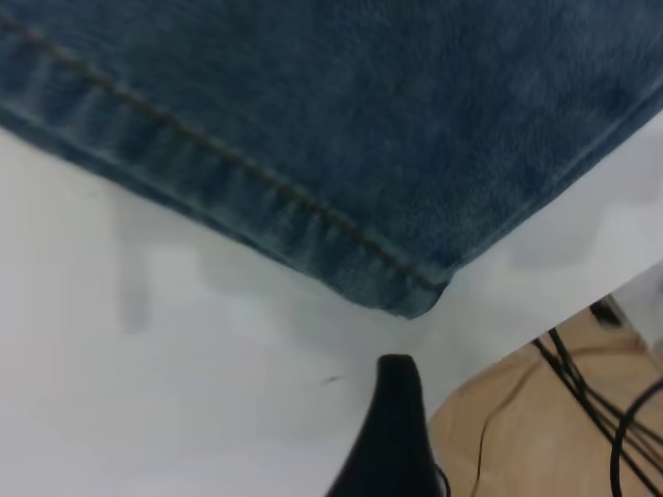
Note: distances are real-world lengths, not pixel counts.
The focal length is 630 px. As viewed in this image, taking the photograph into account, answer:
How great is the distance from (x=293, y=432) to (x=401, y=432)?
0.101 m

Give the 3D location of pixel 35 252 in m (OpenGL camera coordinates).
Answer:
(-0.075, 0.001, -0.158)

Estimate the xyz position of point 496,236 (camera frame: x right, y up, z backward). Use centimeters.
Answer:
(4.1, 0.5, -16.4)

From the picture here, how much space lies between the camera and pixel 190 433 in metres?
0.186

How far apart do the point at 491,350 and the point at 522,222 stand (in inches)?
1.64

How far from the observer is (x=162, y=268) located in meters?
0.162

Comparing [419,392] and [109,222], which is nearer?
[419,392]

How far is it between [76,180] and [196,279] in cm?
3.7

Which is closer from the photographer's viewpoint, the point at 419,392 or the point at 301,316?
the point at 419,392

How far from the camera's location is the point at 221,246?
0.529ft

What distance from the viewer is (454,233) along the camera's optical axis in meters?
0.160

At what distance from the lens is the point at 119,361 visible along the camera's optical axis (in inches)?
6.79

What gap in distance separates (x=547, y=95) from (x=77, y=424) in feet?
0.500

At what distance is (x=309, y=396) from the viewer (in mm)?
185

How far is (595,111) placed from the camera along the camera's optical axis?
0.147 metres

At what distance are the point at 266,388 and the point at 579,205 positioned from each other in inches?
3.88

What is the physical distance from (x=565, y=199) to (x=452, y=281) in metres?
0.036

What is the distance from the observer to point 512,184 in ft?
0.508

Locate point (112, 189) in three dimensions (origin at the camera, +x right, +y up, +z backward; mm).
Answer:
(-54, 16, -152)

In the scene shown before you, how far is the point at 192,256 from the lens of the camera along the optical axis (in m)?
0.162
